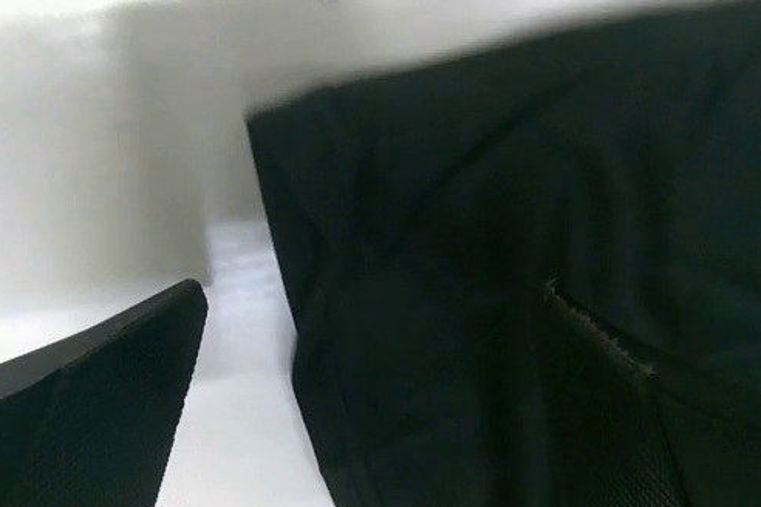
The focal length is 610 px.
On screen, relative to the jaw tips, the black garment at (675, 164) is higher.
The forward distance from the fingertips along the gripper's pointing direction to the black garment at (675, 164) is 32 millimetres.
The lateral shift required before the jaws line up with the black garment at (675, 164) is 81 millimetres right.
